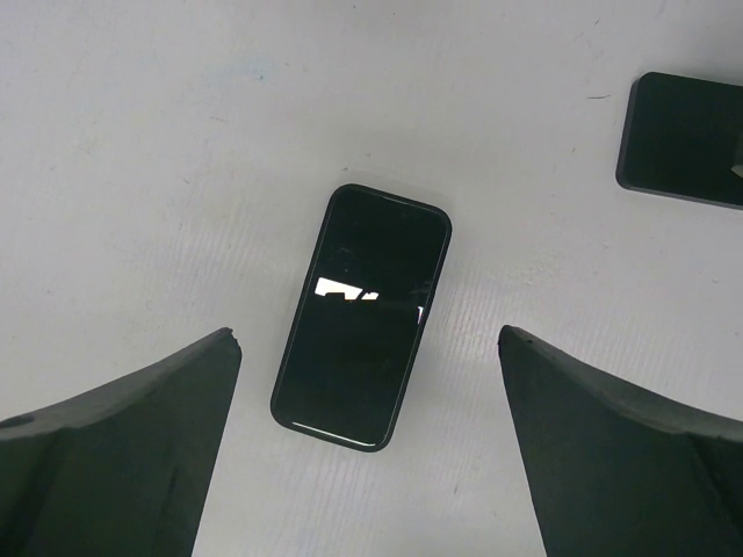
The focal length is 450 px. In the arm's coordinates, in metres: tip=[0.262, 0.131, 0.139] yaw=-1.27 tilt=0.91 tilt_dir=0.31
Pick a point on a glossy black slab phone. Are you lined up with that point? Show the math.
Glossy black slab phone: pixel (360, 331)
Going straight down, the gripper lands at: (374, 320)
Gap right in the image: about -0.008 m
Gap up in the image: about -0.007 m
Image right, in the arm's axes = (cos(yaw), sin(yaw)) = (cos(-1.27), sin(-1.27)) = (0.296, -0.955)
Image up, in the arm's axes = (-sin(yaw), cos(yaw)) = (0.955, 0.296)
Move = gap right * image right + gap up * image up = -0.008 * (0.296, -0.955) + (-0.007) * (0.955, 0.296) = (-0.009, 0.006) m
Target = tip + move = (0.262, 0.131) + (-0.009, 0.006) = (0.253, 0.137) m
Length of the move = sqrt((-0.009)^2 + 0.006^2) = 0.011 m
Lined up (within 0.02 m)? 0.011 < 0.02, so yes
